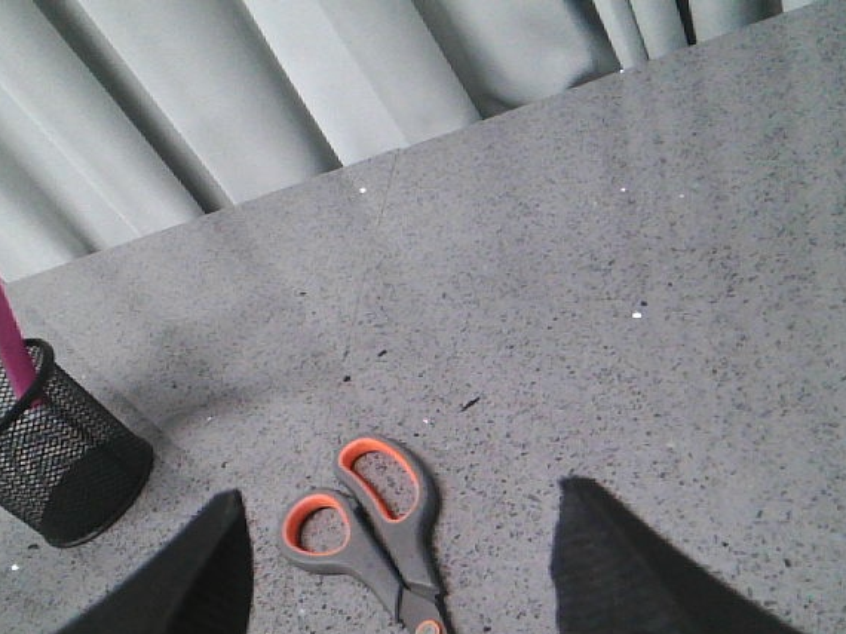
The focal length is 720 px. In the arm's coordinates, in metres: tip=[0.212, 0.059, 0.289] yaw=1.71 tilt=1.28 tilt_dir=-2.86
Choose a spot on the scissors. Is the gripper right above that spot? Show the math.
Scissors: at (391, 560)
Spot straight below the gripper: below the image
Error right in the image ≈ -0.087 m
Error up in the image ≈ 0.119 m
Image right, in the arm's axes = (cos(yaw), sin(yaw)) = (cos(1.71), sin(1.71)) = (-0.139, 0.990)
Image up, in the arm's axes = (-sin(yaw), cos(yaw)) = (-0.990, -0.139)
Move = error right · image right + error up · image up = -0.087 · (-0.139, 0.990) + 0.119 · (-0.990, -0.139) = (-0.106, -0.103) m
New position = tip + move = (0.212, 0.059) + (-0.106, -0.103) = (0.106, -0.044) m
Length of the move = √((-0.106)² + (-0.103)²) = 0.148 m
Lined up (within 0.02 m)? 0.148 ≥ 0.02, so no
